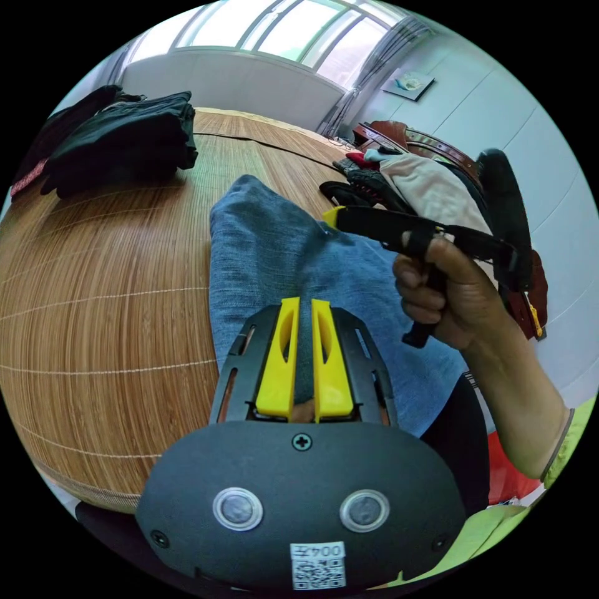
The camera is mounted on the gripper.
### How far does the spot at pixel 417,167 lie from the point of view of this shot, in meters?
It's 0.480m away.

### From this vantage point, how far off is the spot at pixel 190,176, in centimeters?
27.4cm or so.

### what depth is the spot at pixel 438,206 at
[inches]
I'd say 17.7in.

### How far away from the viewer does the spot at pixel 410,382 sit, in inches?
It's roughly 8.2in from the lens.

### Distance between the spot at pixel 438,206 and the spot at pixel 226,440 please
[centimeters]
Straight line: 75.6cm.

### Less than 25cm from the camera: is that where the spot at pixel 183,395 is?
yes

